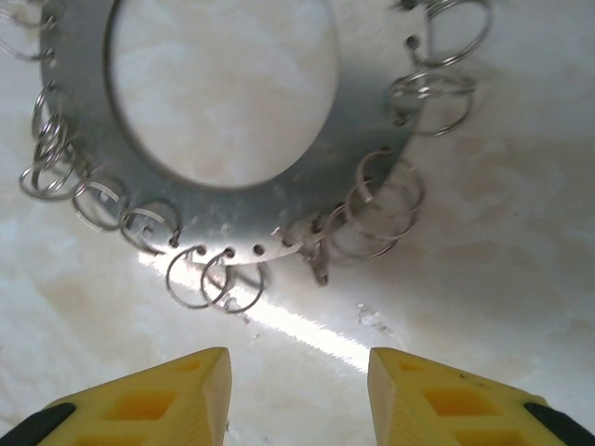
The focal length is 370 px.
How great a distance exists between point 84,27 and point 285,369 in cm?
15.2

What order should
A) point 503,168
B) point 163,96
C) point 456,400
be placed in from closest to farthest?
point 456,400
point 503,168
point 163,96

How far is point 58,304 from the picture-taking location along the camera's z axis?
163 millimetres

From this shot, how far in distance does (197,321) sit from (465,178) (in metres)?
0.114

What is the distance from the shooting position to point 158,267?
0.485ft

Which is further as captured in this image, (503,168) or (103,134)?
(103,134)

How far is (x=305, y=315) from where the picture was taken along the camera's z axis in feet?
0.453

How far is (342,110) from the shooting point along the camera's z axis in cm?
12.2

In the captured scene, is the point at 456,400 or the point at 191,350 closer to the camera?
the point at 456,400

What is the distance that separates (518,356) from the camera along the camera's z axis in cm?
12.4

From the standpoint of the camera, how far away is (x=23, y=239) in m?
0.160

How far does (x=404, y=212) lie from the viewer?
0.124 meters

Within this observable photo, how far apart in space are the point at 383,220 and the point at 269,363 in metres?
0.072

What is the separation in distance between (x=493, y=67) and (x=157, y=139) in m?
0.117

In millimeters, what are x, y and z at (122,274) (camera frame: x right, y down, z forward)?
(-74, 20, 152)

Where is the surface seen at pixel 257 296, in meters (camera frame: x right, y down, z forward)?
(-0.016, 0.027, 0.141)

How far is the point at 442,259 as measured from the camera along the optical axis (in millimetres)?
124
